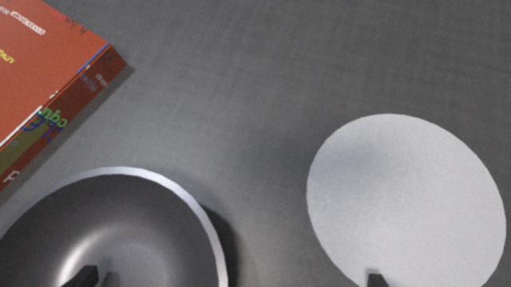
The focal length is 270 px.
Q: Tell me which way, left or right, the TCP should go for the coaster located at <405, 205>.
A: right
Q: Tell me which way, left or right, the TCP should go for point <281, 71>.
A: right
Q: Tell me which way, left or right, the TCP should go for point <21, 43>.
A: left
